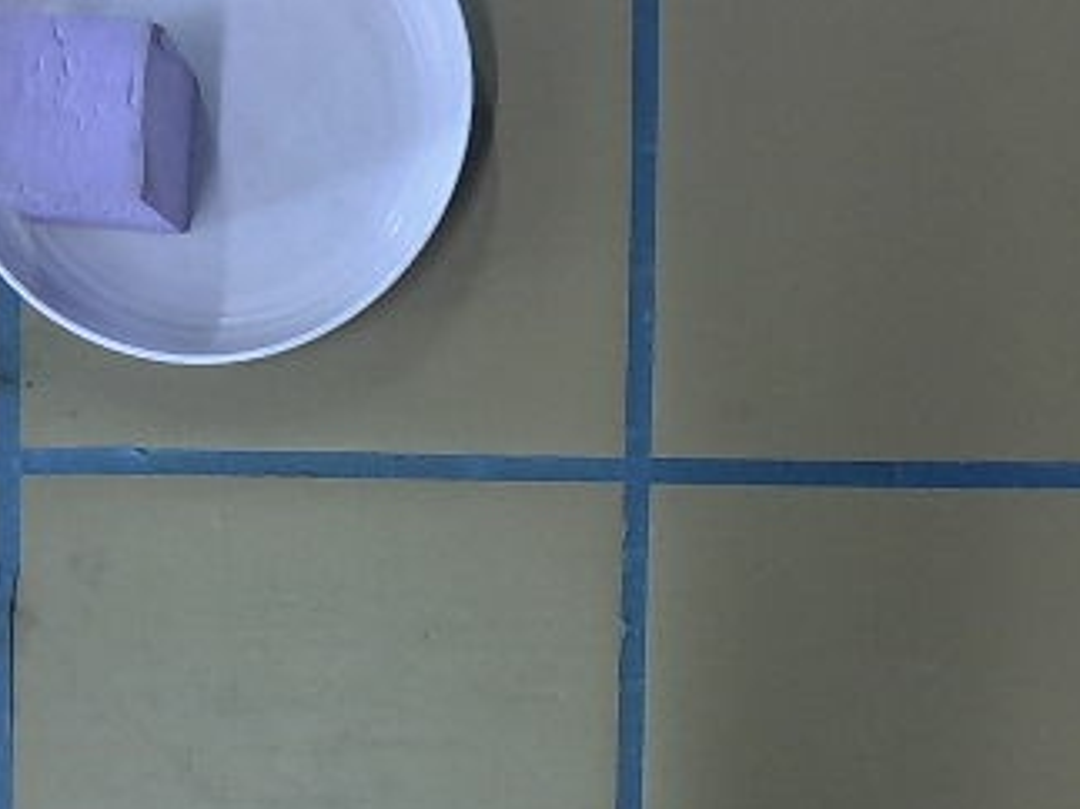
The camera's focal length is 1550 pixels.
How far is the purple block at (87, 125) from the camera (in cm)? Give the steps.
Actual size ≈ 6.9 cm
Opposite edges: (81, 222), (94, 19)
Size in pixels = √((94 − 81)² + (222 − 19)²) = 203 px
Depth = focal length × actual size / size in pixels = 1550 × 6.9 / 203 = 52.7 cm
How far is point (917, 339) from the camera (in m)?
0.58
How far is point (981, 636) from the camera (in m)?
0.58
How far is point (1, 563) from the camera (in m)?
0.59
